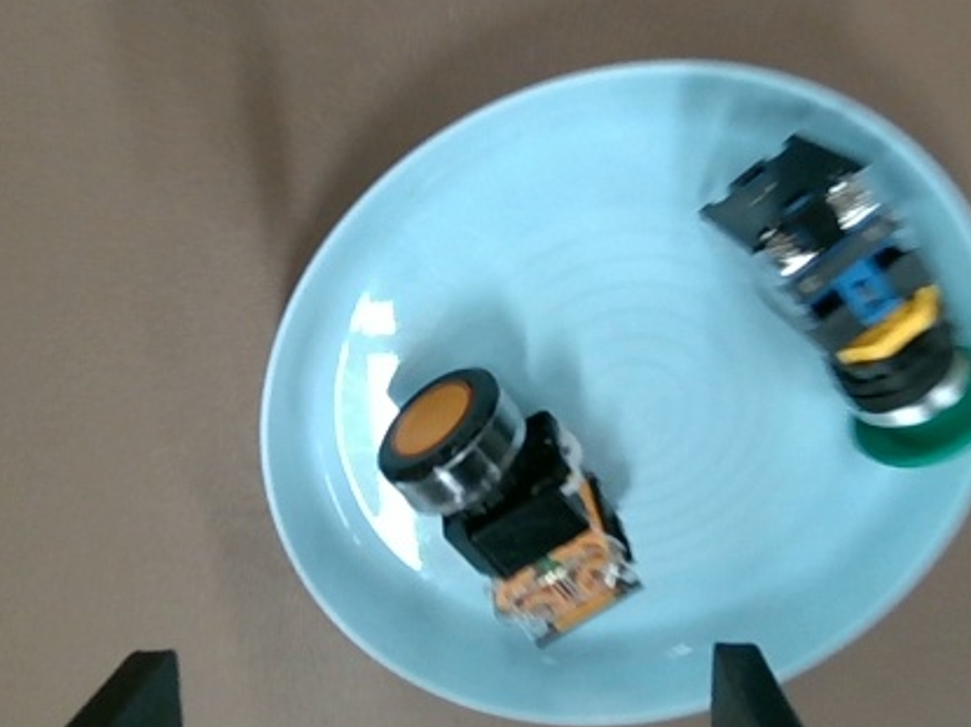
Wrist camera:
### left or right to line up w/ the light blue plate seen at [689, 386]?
Going by the photo, right.

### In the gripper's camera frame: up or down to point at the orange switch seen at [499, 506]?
That's a move up.

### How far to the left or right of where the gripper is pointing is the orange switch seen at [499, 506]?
It's 0.8 centimeters to the right.

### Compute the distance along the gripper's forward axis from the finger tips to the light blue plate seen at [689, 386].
About 7.8 centimeters, forward only.

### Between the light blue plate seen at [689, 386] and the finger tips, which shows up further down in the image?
In the image, the finger tips appear further down.

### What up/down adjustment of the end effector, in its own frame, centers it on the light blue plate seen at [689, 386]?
Looks like 3.9 centimeters up.

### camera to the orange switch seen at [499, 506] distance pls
Roughly 21.6 centimeters.

